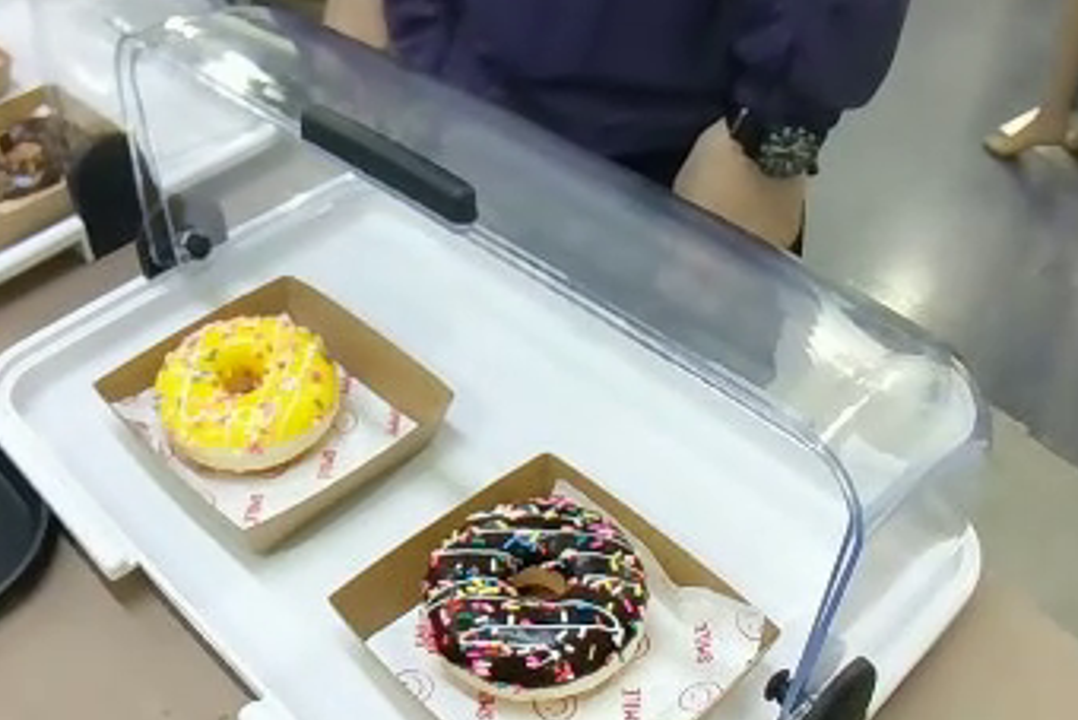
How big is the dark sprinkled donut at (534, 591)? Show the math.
Physical size: about 9.1 cm
Edges: (425, 606), (646, 587)
Size in pixels = sqrt((646 - 425)^2 + (606 - 587)^2) = 222 px
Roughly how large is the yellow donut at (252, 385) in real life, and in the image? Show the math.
Physical size: about 9.0 cm
Edges: (156, 394), (337, 394)
Size in pixels = 337 - 156 = 181 px
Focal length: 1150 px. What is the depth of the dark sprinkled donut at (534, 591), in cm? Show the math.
Depth = focal length * physical size / size in pixels = 1150 * 9.1 / 222 = 47.1 cm
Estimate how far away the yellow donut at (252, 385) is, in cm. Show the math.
Depth = focal length * physical size / size in pixels = 1150 * 9.0 / 181 = 57.2 cm
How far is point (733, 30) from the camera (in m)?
0.730
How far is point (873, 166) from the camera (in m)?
2.308
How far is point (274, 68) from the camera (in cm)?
48.0
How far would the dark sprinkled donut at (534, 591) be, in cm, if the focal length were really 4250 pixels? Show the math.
Depth = focal length * physical size / size in pixels = 4250 * 9.1 / 222 = 174.2 cm
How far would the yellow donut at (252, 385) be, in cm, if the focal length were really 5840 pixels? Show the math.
Depth = focal length * physical size / size in pixels = 5840 * 9.0 / 181 = 290.4 cm
